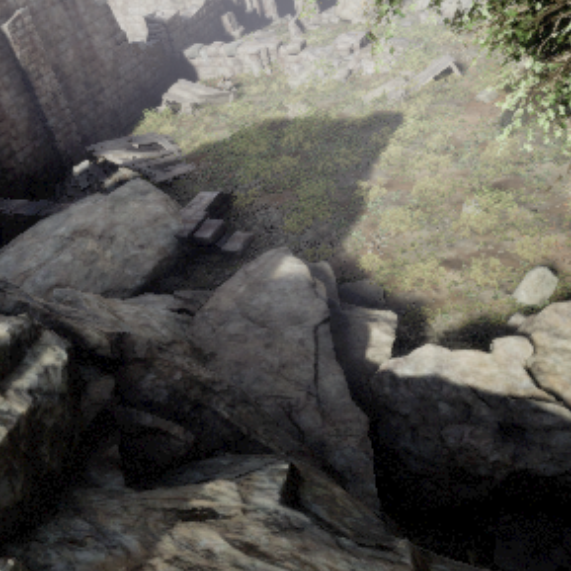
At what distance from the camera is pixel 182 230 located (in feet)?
58.9

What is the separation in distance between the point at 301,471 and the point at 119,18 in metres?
37.2

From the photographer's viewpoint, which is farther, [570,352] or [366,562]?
[570,352]

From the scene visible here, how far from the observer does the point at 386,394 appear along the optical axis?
10.6m

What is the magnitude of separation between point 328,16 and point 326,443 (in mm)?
31717

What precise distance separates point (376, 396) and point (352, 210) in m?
8.30

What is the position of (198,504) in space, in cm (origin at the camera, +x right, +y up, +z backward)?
(-79, -191, -586)

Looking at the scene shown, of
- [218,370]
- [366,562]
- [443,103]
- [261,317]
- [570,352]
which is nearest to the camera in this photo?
[366,562]

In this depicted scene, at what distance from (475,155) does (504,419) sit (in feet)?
35.9

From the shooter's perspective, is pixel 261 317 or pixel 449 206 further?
pixel 449 206

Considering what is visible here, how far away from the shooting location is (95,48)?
87.5 ft

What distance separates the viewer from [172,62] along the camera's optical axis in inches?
1236

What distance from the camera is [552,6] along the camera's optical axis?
23.1 feet

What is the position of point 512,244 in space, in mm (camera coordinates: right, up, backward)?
(5265, 1053, -15096)

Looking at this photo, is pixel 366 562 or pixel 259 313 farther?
pixel 259 313

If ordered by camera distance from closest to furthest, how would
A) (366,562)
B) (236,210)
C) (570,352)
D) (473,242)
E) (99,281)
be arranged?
(366,562), (570,352), (473,242), (99,281), (236,210)

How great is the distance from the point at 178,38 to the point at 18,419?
95.4ft

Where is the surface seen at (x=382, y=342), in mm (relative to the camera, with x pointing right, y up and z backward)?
(1760, -987, -12052)

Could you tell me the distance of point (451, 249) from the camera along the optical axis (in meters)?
15.5

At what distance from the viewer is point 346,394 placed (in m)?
10.6

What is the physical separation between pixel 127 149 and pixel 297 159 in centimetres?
713

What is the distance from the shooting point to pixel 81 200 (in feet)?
69.2

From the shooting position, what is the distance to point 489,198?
1610cm
